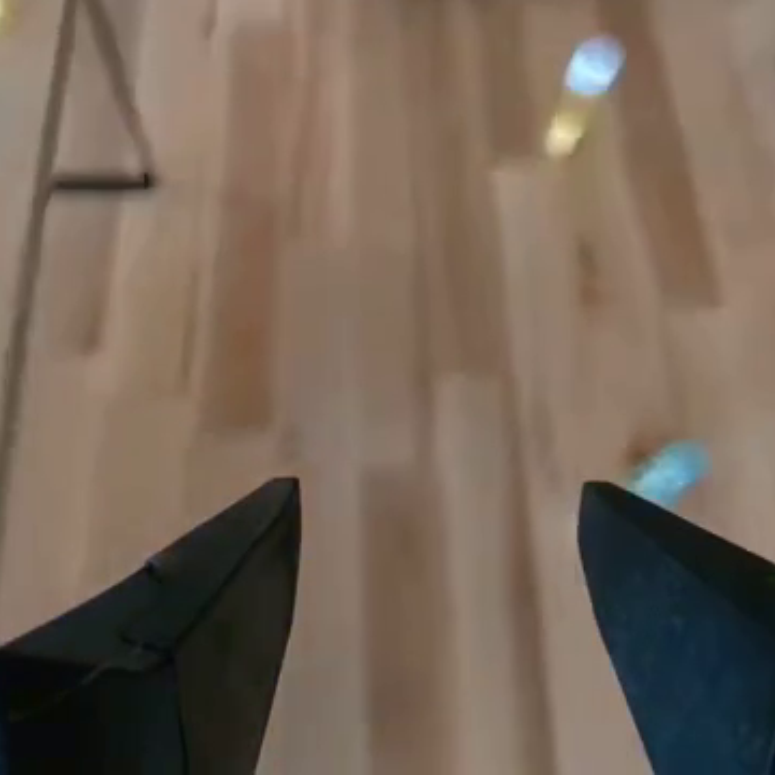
Measured in the wrist cam image, the yellow bottle at (597, 57)'s vertical distance from the end effector's aim line is 4 inches up.
The yellow bottle at (597, 57) lies to the gripper's right.
The approach-axis offset between the TCP and the yellow bottle at (597, 57) is 13 inches.
